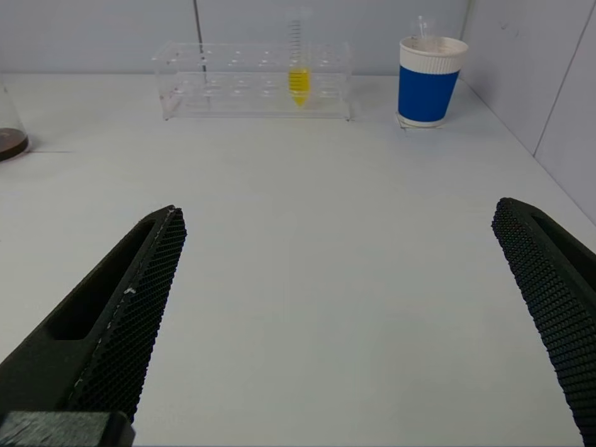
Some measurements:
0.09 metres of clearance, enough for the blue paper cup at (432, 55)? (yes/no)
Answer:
yes
